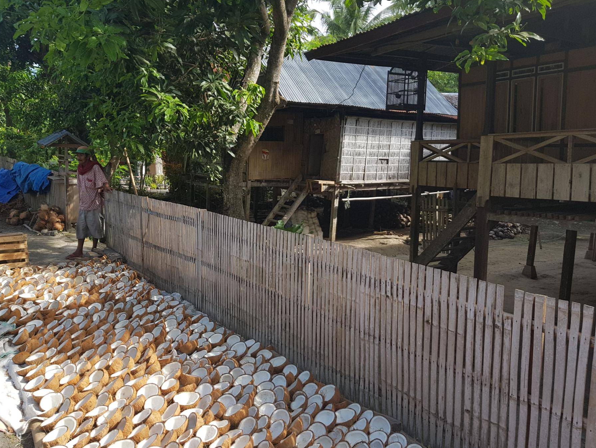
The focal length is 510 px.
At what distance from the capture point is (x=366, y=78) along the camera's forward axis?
1789 cm

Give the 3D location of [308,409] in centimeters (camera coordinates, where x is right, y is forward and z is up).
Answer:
(9, 439, -160)

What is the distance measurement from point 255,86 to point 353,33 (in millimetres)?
29349

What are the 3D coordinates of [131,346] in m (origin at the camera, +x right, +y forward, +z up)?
(-1.77, 5.44, -1.30)

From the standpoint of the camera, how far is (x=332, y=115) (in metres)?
16.2

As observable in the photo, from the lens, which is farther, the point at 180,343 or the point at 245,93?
the point at 245,93

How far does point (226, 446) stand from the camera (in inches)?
147

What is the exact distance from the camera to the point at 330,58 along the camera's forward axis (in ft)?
33.4

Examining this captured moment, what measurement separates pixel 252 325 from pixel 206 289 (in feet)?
3.99

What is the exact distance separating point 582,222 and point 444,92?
29.7m

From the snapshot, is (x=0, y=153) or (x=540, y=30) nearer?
(x=540, y=30)

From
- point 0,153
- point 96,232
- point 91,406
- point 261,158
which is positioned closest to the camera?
point 91,406

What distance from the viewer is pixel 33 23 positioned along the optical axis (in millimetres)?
5237

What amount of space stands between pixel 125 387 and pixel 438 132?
1690cm

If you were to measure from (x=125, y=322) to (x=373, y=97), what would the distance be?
12838mm

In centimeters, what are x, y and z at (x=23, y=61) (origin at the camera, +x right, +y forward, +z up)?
(-879, 1629, 518)

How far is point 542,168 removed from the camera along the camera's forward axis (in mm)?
6813

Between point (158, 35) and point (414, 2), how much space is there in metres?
3.86

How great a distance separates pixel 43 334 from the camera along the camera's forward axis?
583cm

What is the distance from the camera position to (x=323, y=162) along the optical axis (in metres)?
16.6

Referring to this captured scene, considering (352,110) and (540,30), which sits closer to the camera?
(540,30)

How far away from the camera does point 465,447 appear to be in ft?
12.7

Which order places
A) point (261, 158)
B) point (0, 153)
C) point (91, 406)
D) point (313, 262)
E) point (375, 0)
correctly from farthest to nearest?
point (0, 153) > point (261, 158) > point (375, 0) > point (313, 262) > point (91, 406)
